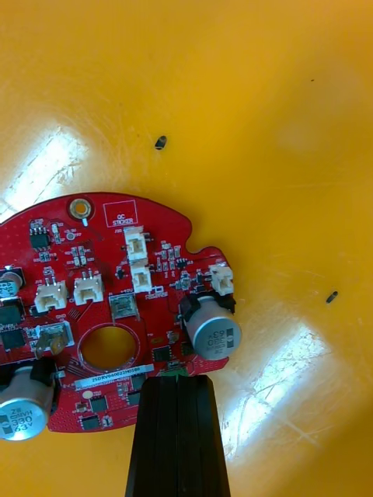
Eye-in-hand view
To tow the circuit board at column 70, row 268 closer to the centre of the photo, which side of it should the rope be tied to, right or left? Return JSON.
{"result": "right"}
Cropping away the half of the image with the part of the circuit board at column 70, row 268, which half would be kept, left or right? Return JSON.
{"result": "right"}
